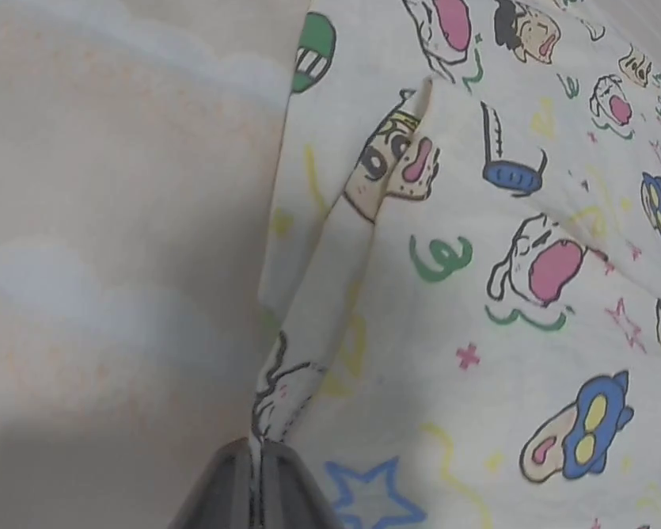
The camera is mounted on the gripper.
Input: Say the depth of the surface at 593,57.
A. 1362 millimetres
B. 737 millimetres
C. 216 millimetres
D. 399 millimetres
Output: C
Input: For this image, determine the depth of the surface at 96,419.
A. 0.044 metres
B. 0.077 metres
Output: B
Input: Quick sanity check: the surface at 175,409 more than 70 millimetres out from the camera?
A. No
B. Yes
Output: B
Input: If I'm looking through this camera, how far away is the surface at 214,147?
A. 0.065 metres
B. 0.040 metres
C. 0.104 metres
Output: C
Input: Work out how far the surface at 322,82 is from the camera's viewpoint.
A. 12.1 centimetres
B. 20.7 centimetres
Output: A
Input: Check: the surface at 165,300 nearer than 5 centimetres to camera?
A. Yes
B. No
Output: B
